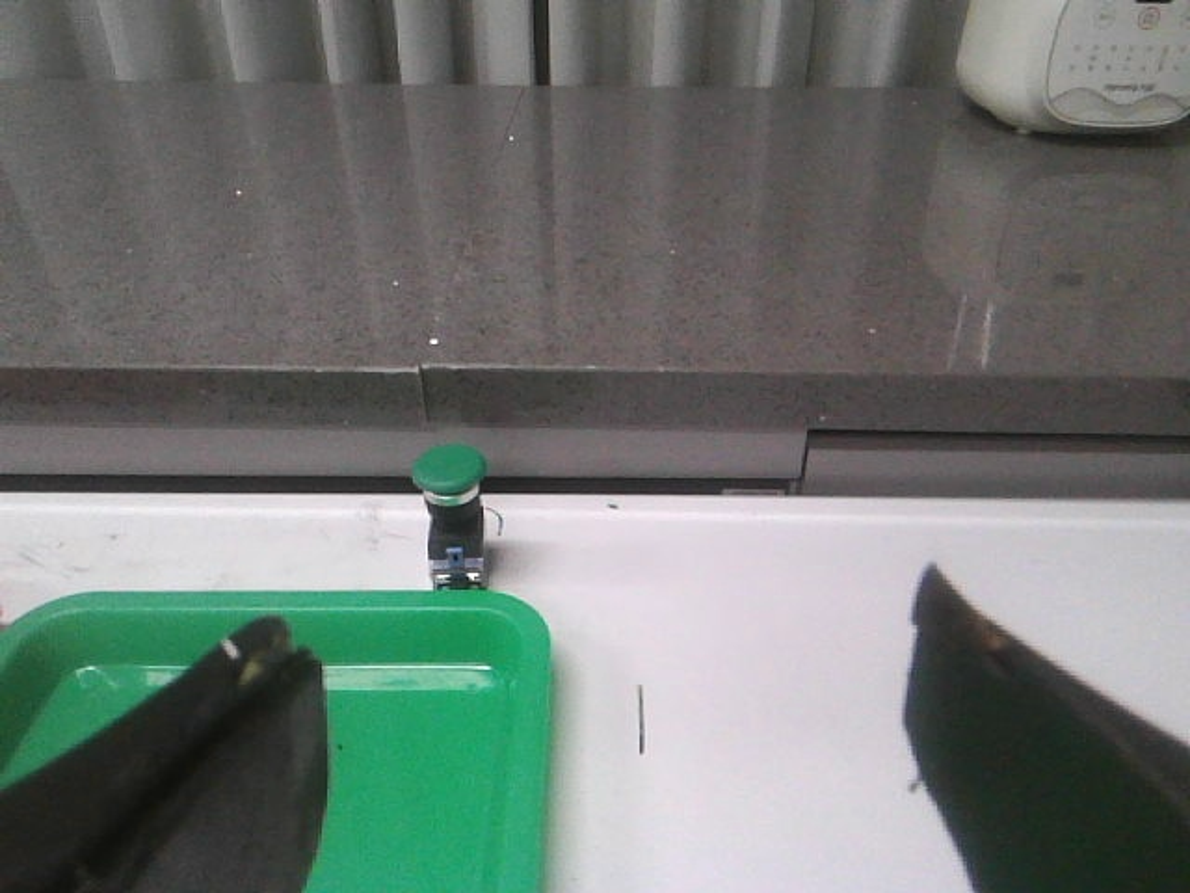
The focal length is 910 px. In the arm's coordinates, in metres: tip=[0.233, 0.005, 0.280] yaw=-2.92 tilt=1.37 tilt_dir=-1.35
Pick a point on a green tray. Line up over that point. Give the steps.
Green tray: at (436, 674)
Spot straight below the gripper: below the image
Offset right in the image ~ -0.090 m
Offset up in the image ~ 0.236 m
Image right, in the arm's axes = (cos(yaw), sin(yaw)) = (cos(-2.92), sin(-2.92)) = (-0.976, -0.220)
Image up, in the arm's axes = (-sin(yaw), cos(yaw)) = (0.220, -0.976)
Move = offset right * image right + offset up * image up = -0.090 * (-0.976, -0.220) + 0.236 * (0.220, -0.976) = (0.140, -0.211) m
Target = tip + move = (0.233, 0.005) + (0.140, -0.211) = (0.373, -0.206) m
Length of the move = sqrt(0.140**2 + (-0.211)**2) = 0.253 m
Lined up before moving (within 0.02 m)? 0.253 >= 0.02, so no
